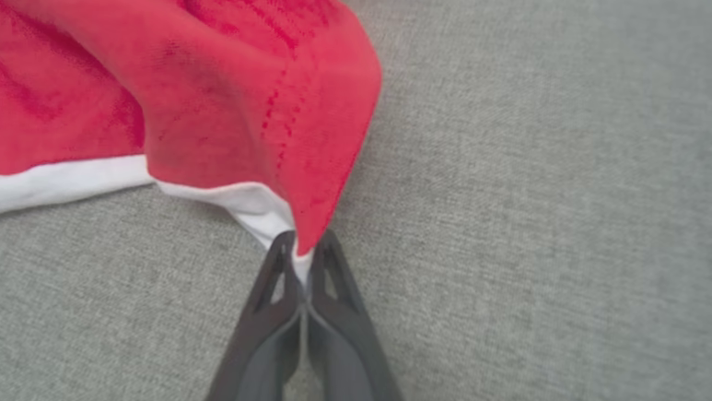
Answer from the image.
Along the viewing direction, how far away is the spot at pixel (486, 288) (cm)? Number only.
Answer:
9.6
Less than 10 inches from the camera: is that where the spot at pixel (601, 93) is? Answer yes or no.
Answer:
yes
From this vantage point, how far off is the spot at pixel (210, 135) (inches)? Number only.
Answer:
4.1
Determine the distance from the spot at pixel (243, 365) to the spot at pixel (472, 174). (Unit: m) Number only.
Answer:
0.068
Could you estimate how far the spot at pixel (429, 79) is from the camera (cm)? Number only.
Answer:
12.4
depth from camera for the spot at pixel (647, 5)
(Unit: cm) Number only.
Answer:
13.2
